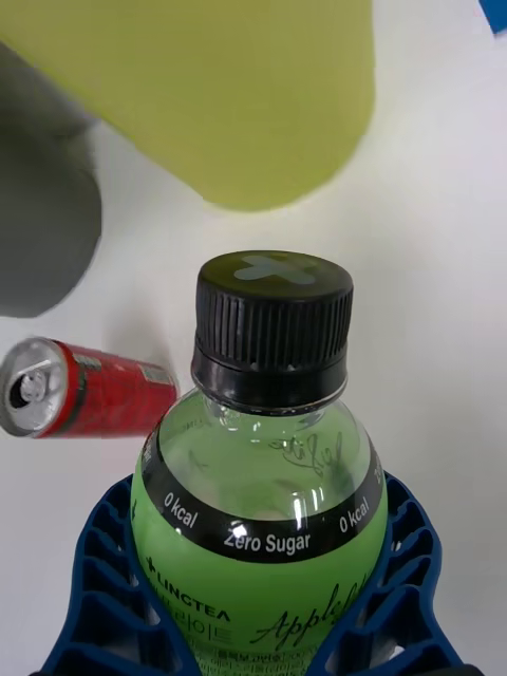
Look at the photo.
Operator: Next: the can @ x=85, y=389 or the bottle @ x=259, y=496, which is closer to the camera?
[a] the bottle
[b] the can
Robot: [a]
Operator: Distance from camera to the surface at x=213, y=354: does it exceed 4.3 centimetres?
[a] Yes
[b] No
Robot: [a]
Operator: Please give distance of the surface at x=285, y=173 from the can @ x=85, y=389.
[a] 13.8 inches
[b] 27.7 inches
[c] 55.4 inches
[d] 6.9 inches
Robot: [d]
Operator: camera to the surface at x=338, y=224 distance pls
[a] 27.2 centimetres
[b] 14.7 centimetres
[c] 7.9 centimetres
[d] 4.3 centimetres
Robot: [a]
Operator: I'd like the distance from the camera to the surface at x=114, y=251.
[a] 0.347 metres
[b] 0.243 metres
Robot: [a]
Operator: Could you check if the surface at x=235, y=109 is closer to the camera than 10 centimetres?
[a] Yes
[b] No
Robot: [b]
